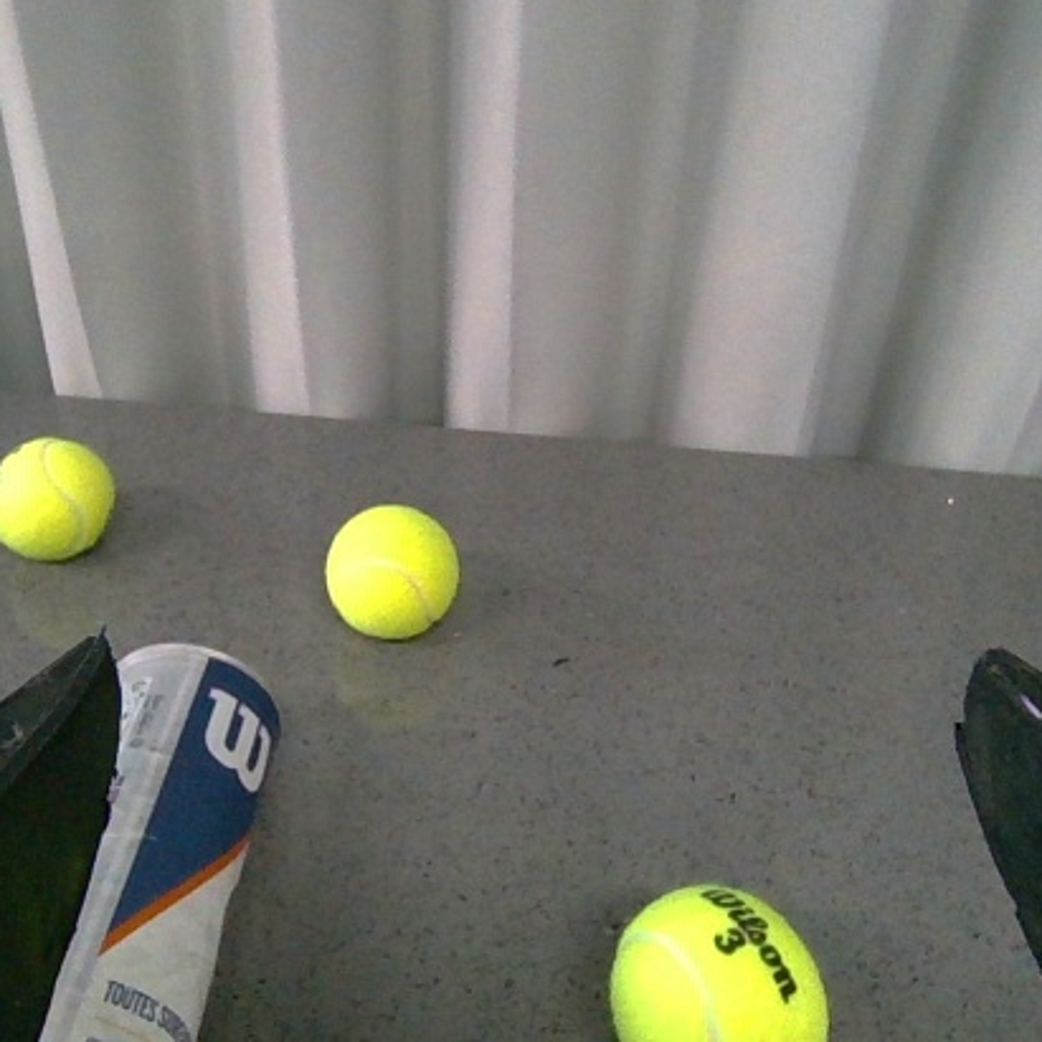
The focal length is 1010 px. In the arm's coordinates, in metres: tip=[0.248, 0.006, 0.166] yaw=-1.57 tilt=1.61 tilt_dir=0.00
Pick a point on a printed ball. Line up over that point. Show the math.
Printed ball: at (723, 967)
Spot straight below the gripper: below the image
Error right in the image ≈ 0.074 m
Error up in the image ≈ 0.119 m
Image right, in the arm's axes = (cos(yaw), sin(yaw)) = (cos(-1.57), sin(-1.57)) = (0.001, -1.000)
Image up, in the arm's axes = (-sin(yaw), cos(yaw)) = (1.000, 0.001)
Move = error right × image right + error up × image up = 0.074 × (0.001, -1.000) + 0.119 × (1.000, 0.001) = (0.119, -0.074) m
Target = tip + move = (0.248, 0.006) + (0.119, -0.074) = (0.367, -0.068) m
Length of the move = √(0.119² + (-0.074)²) = 0.140 m
Lined up before the move (within 0.02 m)? 0.140 ≥ 0.02, so no
